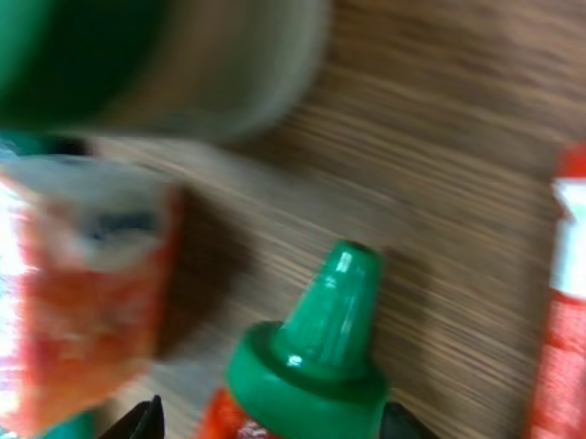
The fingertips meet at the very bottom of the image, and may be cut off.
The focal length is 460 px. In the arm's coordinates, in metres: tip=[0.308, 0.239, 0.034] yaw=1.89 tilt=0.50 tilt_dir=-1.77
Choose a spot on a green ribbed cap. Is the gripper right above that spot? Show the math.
Green ribbed cap: pixel (305, 378)
Going straight down, the gripper lands at: (286, 406)
Offset right in the picture ≈ 0.003 m
Offset up in the picture ≈ 0.004 m
Picture right, in the arm's axes = (cos(yaw), sin(yaw)) = (cos(1.89), sin(1.89)) = (-0.314, 0.949)
Picture up, in the arm's axes = (-sin(yaw), cos(yaw)) = (-0.949, -0.314)
Move = offset right × picture right + offset up × picture up = 0.003 × (-0.314, 0.949) + 0.004 × (-0.949, -0.314) = (-0.005, 0.002) m
Goal = tip + move = (0.308, 0.239) + (-0.005, 0.002) = (0.303, 0.241) m
Length of the move = √((-0.005)² + 0.002²) = 0.005 m
Lined up (within 0.02 m)? 0.005 < 0.02, so yes
